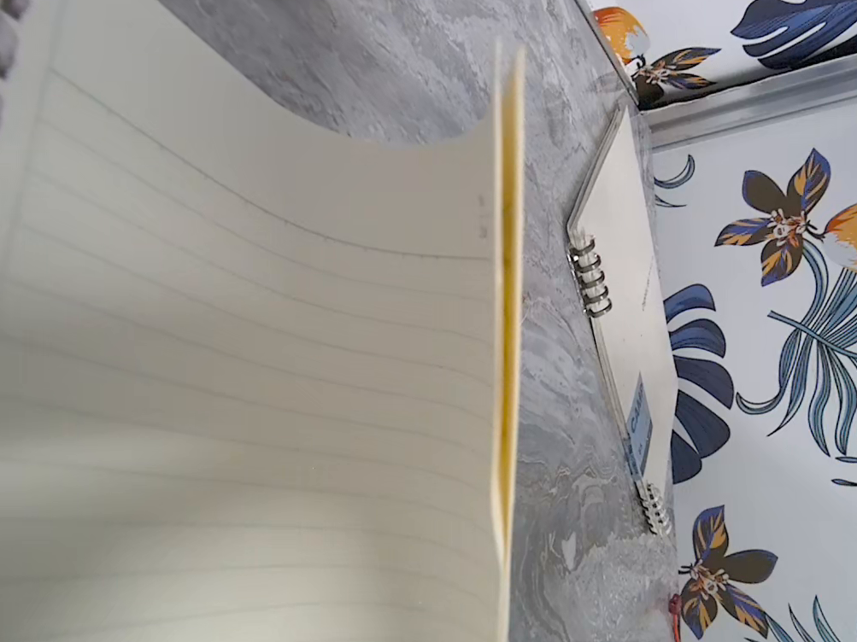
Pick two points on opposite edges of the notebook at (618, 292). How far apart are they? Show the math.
True span ~ 27.1 cm
Edge pixels: (596, 152), (658, 533)
Apparent span = sqrt((658 - 596)**2 + (533 - 152)**2) = 386 px
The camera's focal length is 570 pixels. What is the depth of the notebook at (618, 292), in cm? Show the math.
Distance from the camera = focal length * true span / apparent span = 570 * 27.1 / 386 = 40.0 cm
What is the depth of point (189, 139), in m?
0.116
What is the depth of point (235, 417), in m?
0.124
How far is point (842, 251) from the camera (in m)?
0.558
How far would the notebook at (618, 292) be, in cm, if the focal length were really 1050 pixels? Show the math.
Distance from the camera = focal length * true span / apparent span = 1050 * 27.1 / 386 = 73.7 cm
